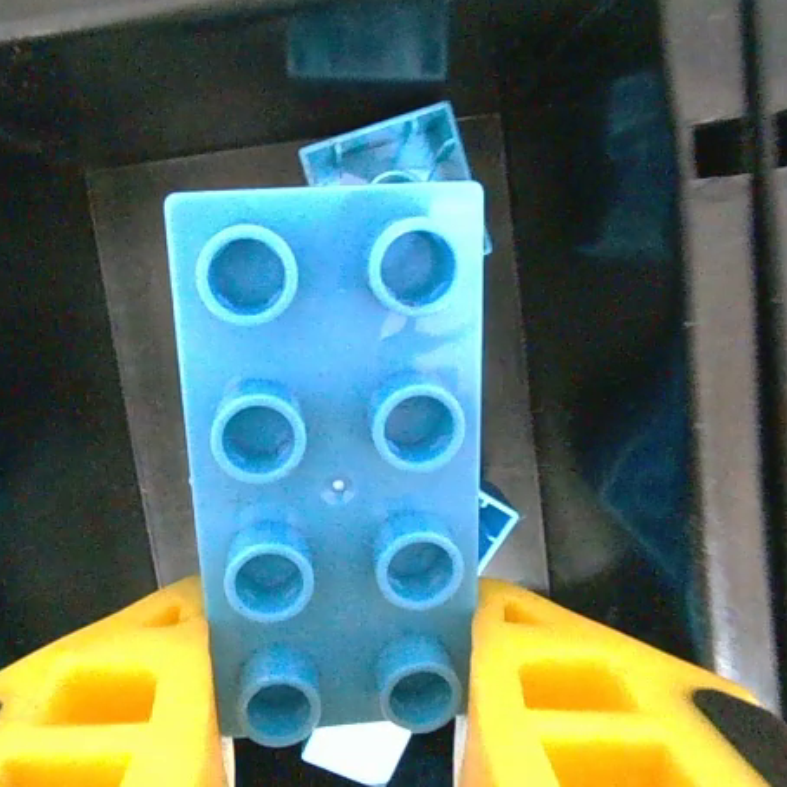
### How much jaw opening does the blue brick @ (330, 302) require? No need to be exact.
3 centimetres.

